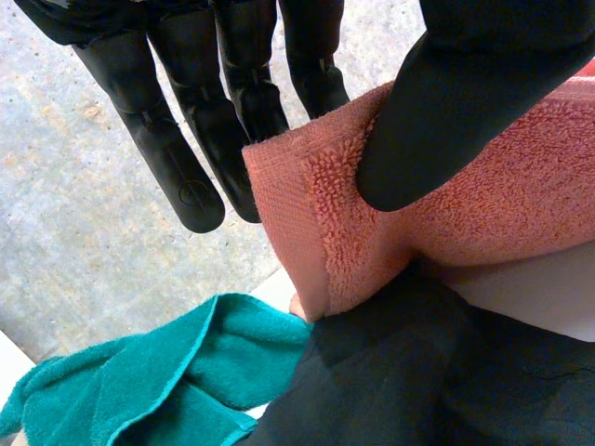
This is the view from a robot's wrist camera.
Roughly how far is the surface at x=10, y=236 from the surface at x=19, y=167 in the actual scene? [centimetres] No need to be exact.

Best guess: 11 cm.

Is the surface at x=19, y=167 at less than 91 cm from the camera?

yes

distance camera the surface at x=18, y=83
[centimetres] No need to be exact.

The surface at x=18, y=83 sits about 56 cm away.

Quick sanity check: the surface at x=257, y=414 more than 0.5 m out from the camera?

no

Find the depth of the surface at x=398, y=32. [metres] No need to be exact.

Approximately 0.74 m.

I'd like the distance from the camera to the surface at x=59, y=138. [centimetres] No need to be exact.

58 cm or so.

